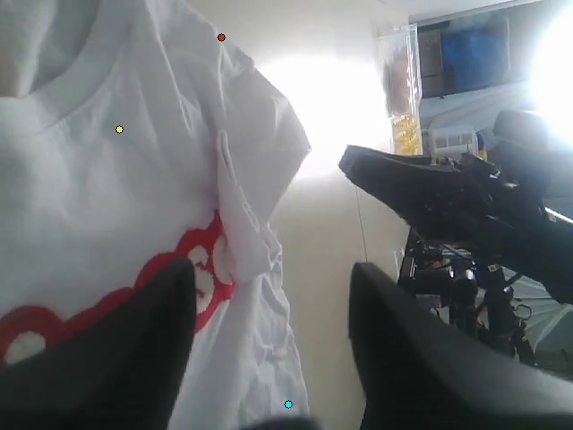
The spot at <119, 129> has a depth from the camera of 24.3 cm.
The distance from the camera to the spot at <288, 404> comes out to 43.2 cm.
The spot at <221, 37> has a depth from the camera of 33.9 cm.
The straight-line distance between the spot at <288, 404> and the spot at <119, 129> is 31.9 cm.
